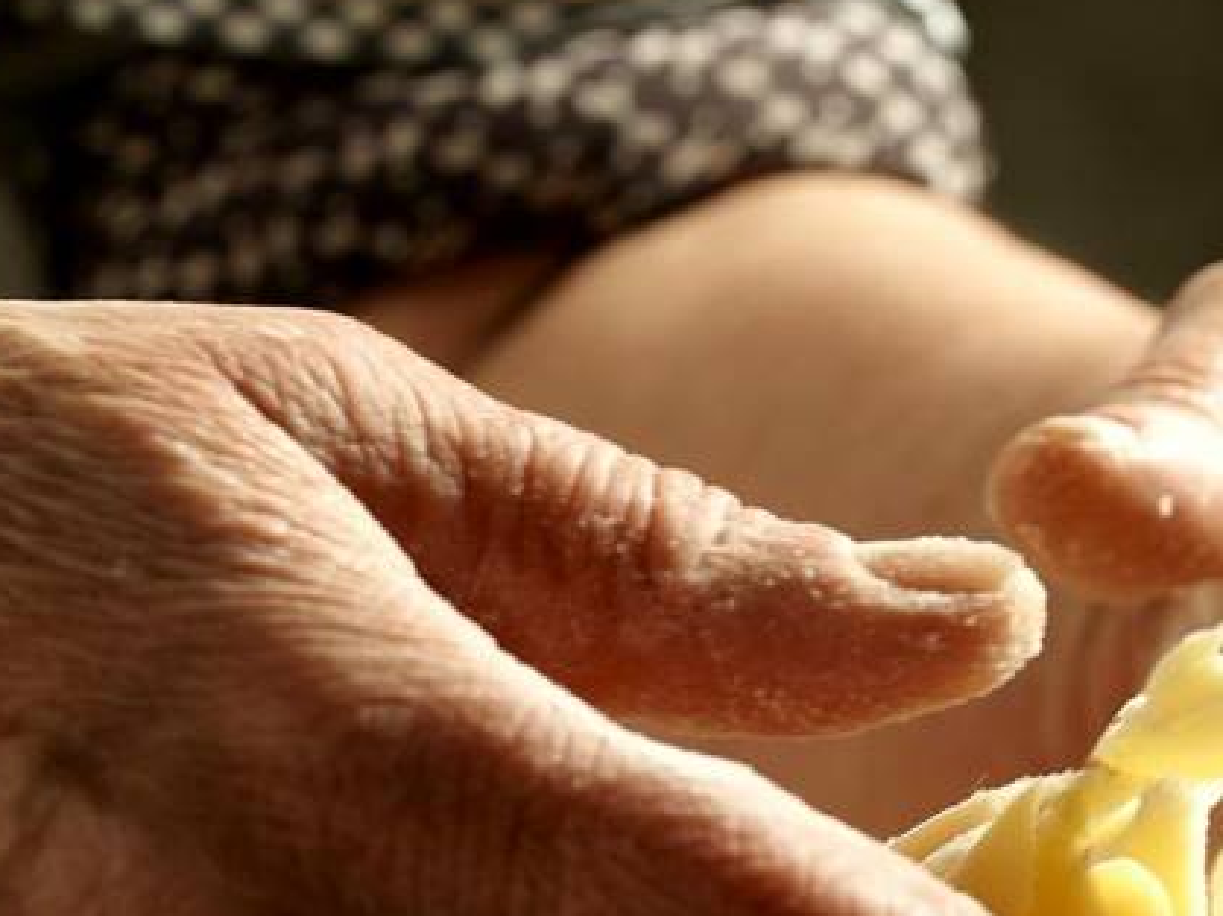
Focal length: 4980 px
d(the checkered sleeve cuff at column 434, row 106, the spot at pixel column 235, row 200): 0.031m
lens-to-checkered sleeve cuff at column 434, row 106 distance: 0.662m
camera-to-spot at pixel column 621, row 203 distance: 0.664m
distance camera to the spot at pixel column 756, row 276: 0.639m
depth to the spot at pixel column 235, row 200: 0.673m
the spot at pixel column 756, row 276 ↔ the spot at pixel column 267, row 106 distance: 0.079m
measured depth of the spot at pixel column 267, row 106: 0.673m
